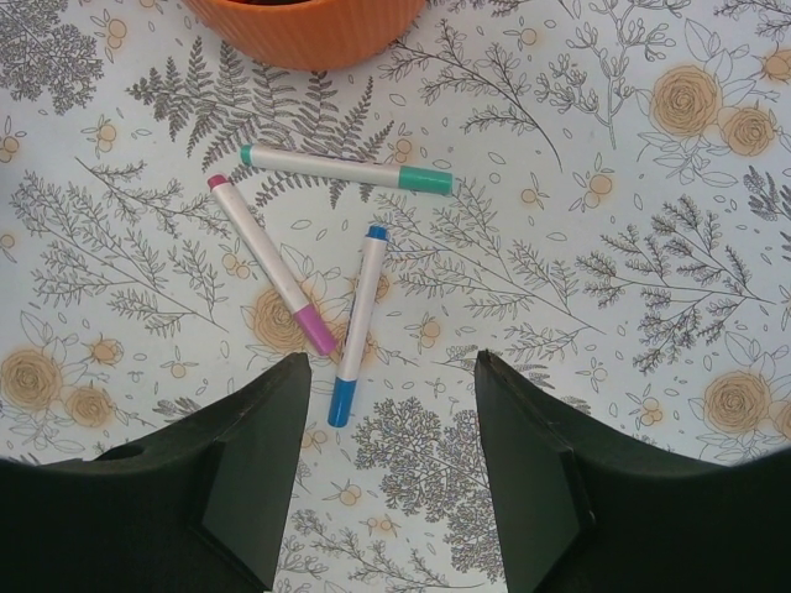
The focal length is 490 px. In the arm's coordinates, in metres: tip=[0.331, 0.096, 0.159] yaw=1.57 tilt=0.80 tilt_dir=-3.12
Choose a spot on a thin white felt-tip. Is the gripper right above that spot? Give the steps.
Thin white felt-tip: pixel (226, 194)
Spot straight below the gripper: (402, 315)
Error right in the picture ~ -0.101 m
Error up in the picture ~ 0.072 m
Picture right, in the arm's axes = (cos(yaw), sin(yaw)) = (cos(1.57), sin(1.57)) = (0.001, 1.000)
Picture up, in the arm's axes = (-sin(yaw), cos(yaw)) = (-1.000, 0.001)
Move = error right * picture right + error up * picture up = -0.101 * (0.001, 1.000) + 0.072 * (-1.000, 0.001) = (-0.072, -0.101) m
Goal = tip + move = (0.331, 0.096) + (-0.072, -0.101) = (0.259, -0.005) m
Distance to move = sqrt((-0.072)**2 + (-0.101)**2) = 0.124 m
Lined up (within 0.02 m)? 0.124 >= 0.02, so no
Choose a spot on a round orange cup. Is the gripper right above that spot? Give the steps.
Round orange cup: pixel (314, 33)
Spot straight below the gripper: (402, 315)
Error right in the picture ~ -0.036 m
Error up in the picture ~ 0.131 m
Picture right, in the arm's axes = (cos(yaw), sin(yaw)) = (cos(1.57), sin(1.57)) = (0.001, 1.000)
Picture up, in the arm's axes = (-sin(yaw), cos(yaw)) = (-1.000, 0.001)
Move = error right * picture right + error up * picture up = -0.036 * (0.001, 1.000) + 0.131 * (-1.000, 0.001) = (-0.131, -0.036) m
Goal = tip + move = (0.331, 0.096) + (-0.131, -0.036) = (0.200, 0.060) m
Distance to move = sqrt((-0.131)**2 + (-0.036)**2) = 0.136 m
Lined up (within 0.02 m)? 0.136 >= 0.02, so no
